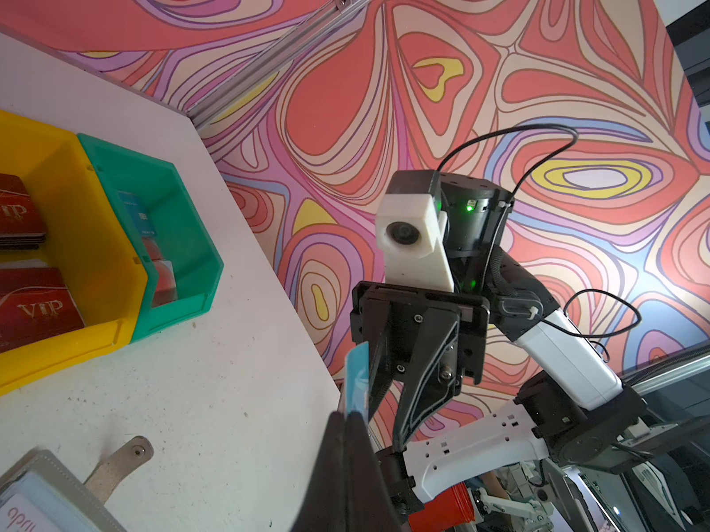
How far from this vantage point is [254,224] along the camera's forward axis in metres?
0.755

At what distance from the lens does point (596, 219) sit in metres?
0.678

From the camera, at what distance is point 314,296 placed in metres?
0.769

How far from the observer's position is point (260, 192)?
740mm

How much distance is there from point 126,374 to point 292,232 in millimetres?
501

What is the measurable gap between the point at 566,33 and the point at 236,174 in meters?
0.779

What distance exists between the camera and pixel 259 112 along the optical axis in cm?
71.0

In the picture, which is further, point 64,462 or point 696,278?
point 696,278

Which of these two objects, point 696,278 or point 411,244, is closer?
point 411,244

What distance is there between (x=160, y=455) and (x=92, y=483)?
0.063 meters

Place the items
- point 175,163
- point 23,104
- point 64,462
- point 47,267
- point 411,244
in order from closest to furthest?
point 411,244
point 64,462
point 47,267
point 23,104
point 175,163

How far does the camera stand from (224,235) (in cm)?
57.1

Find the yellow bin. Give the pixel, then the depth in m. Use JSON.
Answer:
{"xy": [108, 257], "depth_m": 0.253}

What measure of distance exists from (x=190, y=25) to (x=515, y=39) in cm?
64.2

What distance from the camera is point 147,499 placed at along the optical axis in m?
0.256

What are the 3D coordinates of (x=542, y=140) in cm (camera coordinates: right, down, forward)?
(40.6, -25.5, 66.2)

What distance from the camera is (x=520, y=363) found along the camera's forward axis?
755mm

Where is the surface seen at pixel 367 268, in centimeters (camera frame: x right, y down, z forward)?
(3.0, 0.5, 74.2)
